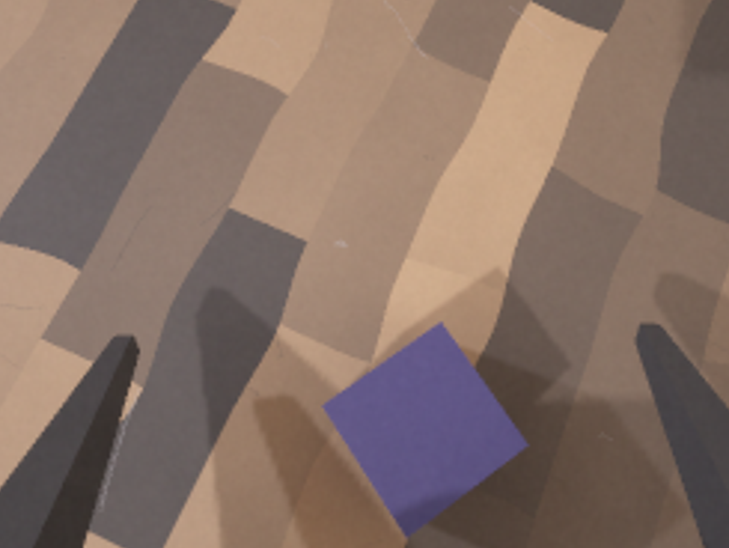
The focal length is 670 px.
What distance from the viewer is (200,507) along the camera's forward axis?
16.3 cm

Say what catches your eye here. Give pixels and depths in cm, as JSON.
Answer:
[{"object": "cube", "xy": [424, 427], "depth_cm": 13.7}]

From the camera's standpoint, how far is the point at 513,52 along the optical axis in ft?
0.600

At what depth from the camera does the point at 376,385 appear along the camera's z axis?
0.454 feet

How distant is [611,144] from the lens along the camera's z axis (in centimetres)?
17.8
